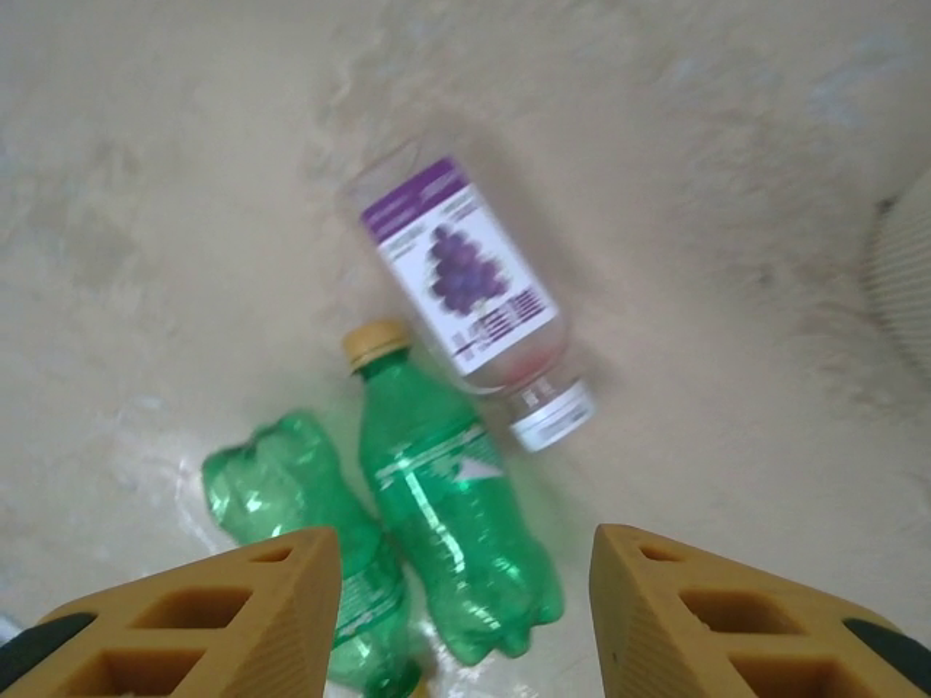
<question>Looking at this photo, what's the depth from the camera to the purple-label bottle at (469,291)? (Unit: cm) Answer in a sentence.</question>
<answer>The purple-label bottle at (469,291) appears at a camera distance of 26.7 cm.</answer>
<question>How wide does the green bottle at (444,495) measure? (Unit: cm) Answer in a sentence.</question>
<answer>To grasp the green bottle at (444,495), the gripper must open about 5.9 cm.</answer>
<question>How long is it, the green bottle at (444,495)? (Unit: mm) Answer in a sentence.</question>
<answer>From one end to the other, the green bottle at (444,495) is roughly 158 mm.</answer>
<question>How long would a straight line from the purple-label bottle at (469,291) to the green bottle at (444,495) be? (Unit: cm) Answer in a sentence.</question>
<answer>The distance of the purple-label bottle at (469,291) from the green bottle at (444,495) is about 9.2 cm.</answer>
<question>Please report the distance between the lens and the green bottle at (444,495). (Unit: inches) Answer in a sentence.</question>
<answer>The estimated depth of the green bottle at (444,495) from the camera is 9.7 in.</answer>
